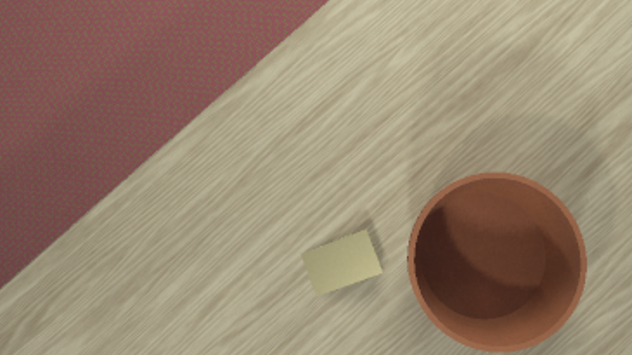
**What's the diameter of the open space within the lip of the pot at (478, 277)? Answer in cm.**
14 cm.

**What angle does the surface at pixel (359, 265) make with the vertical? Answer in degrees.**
75°.

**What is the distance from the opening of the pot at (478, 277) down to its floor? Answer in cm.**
8 cm.

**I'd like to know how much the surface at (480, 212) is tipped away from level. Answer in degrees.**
0°.

